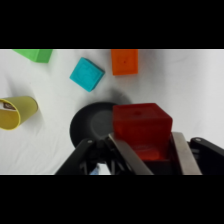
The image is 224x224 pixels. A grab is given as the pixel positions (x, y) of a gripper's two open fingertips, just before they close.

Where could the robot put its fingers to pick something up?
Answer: [[80, 90], [99, 59]]

